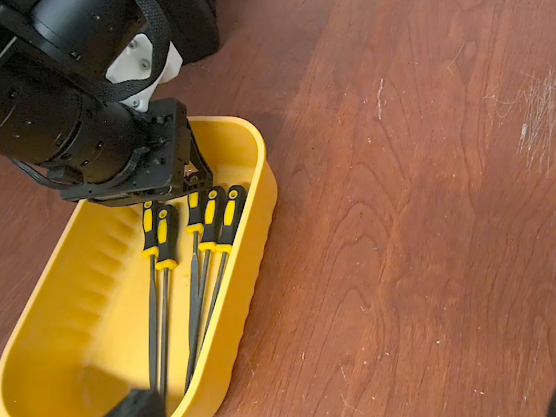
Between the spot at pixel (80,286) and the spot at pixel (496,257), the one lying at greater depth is the spot at pixel (80,286).
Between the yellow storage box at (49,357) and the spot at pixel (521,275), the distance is 37 centimetres.
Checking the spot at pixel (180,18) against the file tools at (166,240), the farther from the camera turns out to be the spot at pixel (180,18).
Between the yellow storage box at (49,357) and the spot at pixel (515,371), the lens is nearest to the spot at pixel (515,371).
